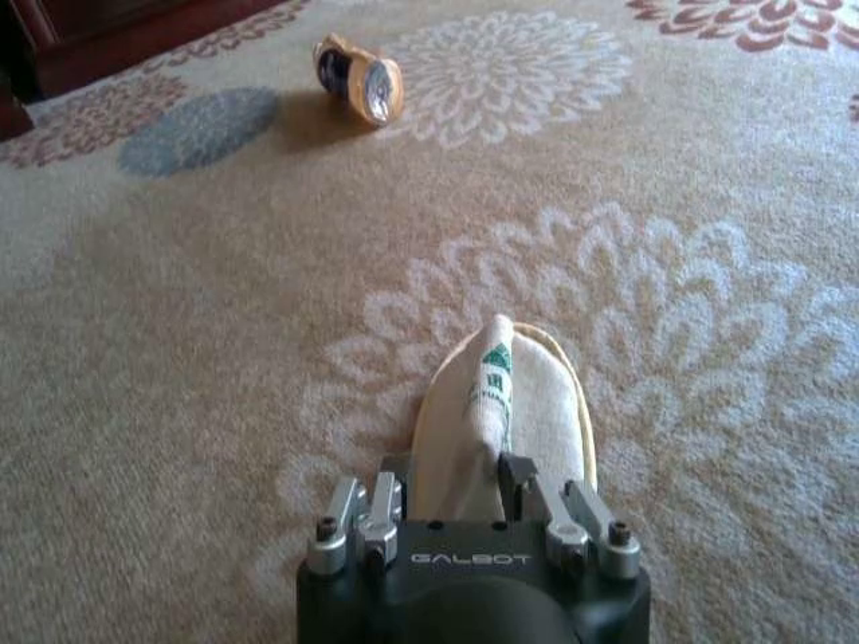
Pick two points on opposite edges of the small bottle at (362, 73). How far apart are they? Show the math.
Real size ≈ 6.6 cm
Opposite edges: (344, 98), (376, 56)
Size in pixels = sqrt((376 - 344)^2 + (98 - 56)^2) = 53 px
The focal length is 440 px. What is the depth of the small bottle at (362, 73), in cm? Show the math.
Depth = focal length * real size / size in pixels = 440 * 6.6 / 53 = 54.8 cm
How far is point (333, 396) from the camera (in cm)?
31.1
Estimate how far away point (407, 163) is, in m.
0.510
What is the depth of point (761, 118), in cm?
46.9
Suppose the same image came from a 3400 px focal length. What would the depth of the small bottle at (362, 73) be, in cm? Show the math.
Depth = focal length * real size / size in pixels = 3400 * 6.6 / 53 = 423.4 cm
